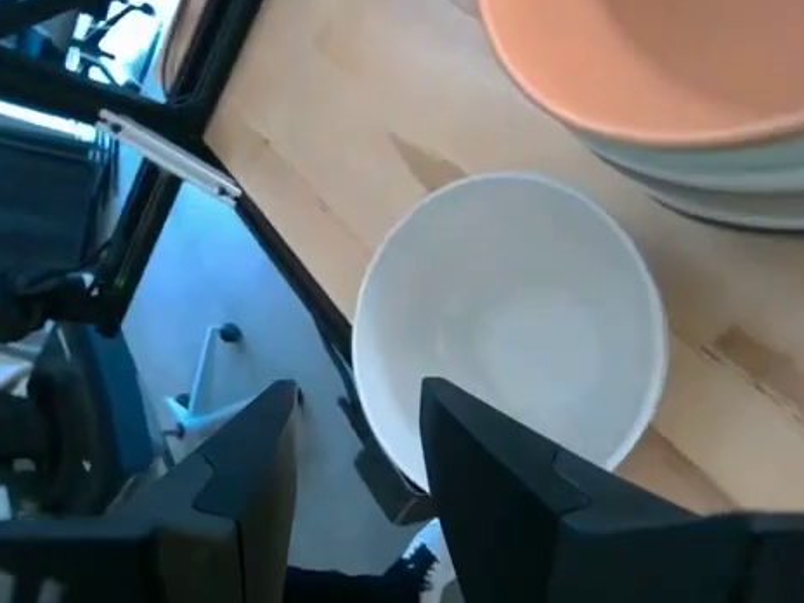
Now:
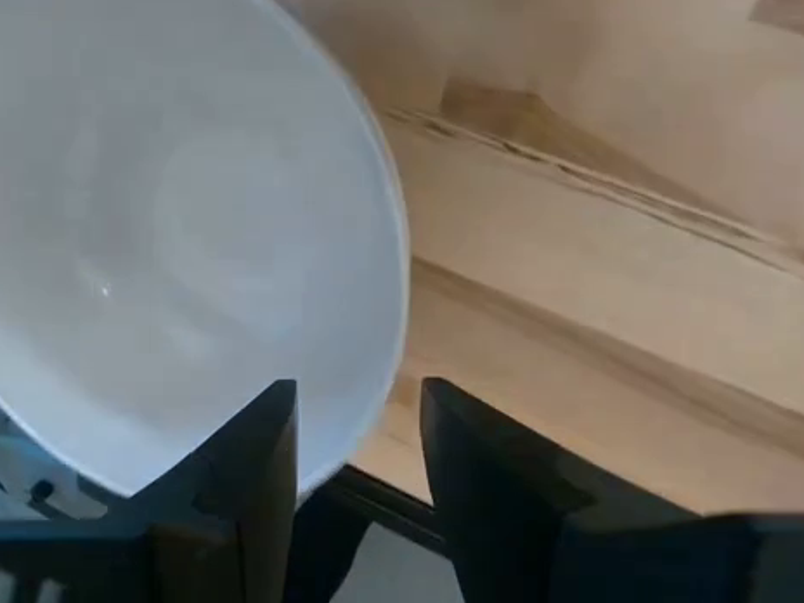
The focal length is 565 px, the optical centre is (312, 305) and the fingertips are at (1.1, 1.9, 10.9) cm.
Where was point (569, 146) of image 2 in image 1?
[803, 400]
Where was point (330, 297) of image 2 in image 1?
[582, 421]
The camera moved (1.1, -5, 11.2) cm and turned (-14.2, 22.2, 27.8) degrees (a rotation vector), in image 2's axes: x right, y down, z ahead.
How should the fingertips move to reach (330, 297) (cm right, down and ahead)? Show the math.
In image 1: (582, 421)
Lens distortion: small
Without the rotation = (582, 421) rotated by (14.2, -22.2, -27.8) degrees = (340, 203)
Parallax in y = 203 - 297 = -94 px
Pixels from centre = 203 - 305 = -102 px
Depth = (focal length * move down - pixels from centre * move ahead) / parallax = (565 * (-5) - (-102) * 11.2) / (-94) = (-2825 - (-1142.4)) / (-94) = -1682.6 / (-94) = 17.9 cm
Right of the camera = (x - centre x) * depth / focal length = (330 - 312) * 17.9 / 565 = 0.6 cm
Down from the camera = (y - centre y) * depth / focal length = (297 - 305) * 17.9 / 565 = -0.3 cm
Offset = (right, down, depth) - fingertips = (0.6, -0.3, 17.9) - (1.1, 1.9, 10.9) = (-0.5, -2.2, 7.0) cm
Between the fingers? no
